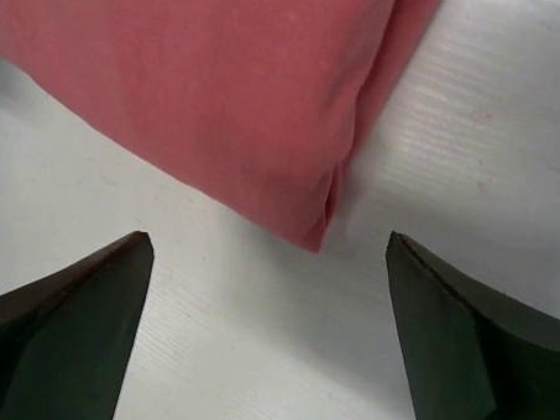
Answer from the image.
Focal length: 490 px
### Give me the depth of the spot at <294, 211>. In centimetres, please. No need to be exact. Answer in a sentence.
The spot at <294, 211> has a depth from the camera of 16 cm.

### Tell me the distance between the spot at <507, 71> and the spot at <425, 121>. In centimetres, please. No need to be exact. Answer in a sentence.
In the real scene, the spot at <507, 71> and the spot at <425, 121> are separated by 3 cm, point to point.

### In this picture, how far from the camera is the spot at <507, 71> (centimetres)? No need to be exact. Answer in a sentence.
The spot at <507, 71> sits 13 cm from the camera.

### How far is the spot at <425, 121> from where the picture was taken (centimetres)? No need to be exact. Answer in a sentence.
The estimated depth of the spot at <425, 121> from the camera is 15 cm.

